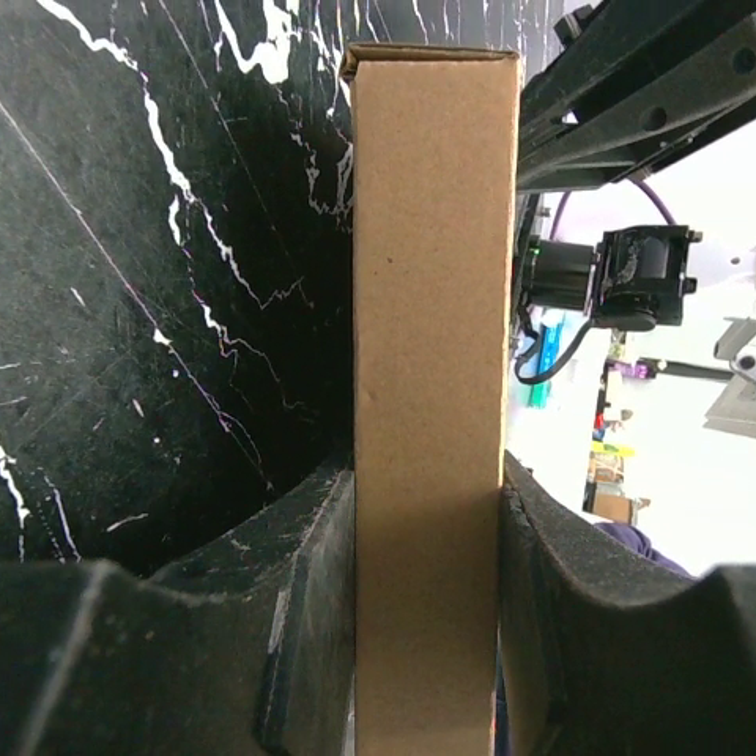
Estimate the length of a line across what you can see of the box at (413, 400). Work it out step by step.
Real size ~ 2.7 cm
Edges: (356, 400), (504, 400)
Apparent size = 504 - 356 = 148 px
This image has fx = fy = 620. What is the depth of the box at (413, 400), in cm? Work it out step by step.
Distance = focal length * real size / apparent size = 620 * 2.7 / 148 = 11.3 cm
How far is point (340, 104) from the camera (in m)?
0.159
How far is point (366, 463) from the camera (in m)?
0.117
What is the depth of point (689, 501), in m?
2.888
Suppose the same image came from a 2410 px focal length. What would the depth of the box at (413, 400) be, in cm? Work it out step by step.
Distance = focal length * real size / apparent size = 2410 * 2.7 / 148 = 44.0 cm
